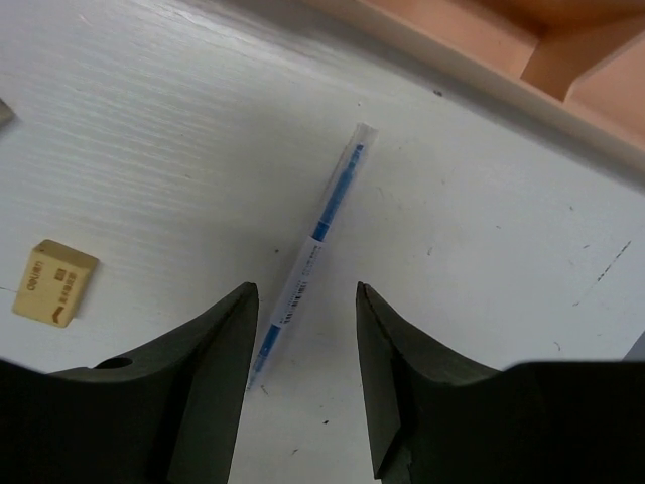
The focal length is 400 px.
- line length the surface at (x=443, y=196) to the surface at (x=357, y=88): 6.4 centimetres
- viewer distance to the surface at (x=443, y=196): 18.4 centimetres
- closer to viewer the surface at (x=378, y=458) vs the surface at (x=266, y=188): The surface at (x=378, y=458)
- the surface at (x=279, y=271) or the surface at (x=15, y=72) nearer camera: The surface at (x=15, y=72)
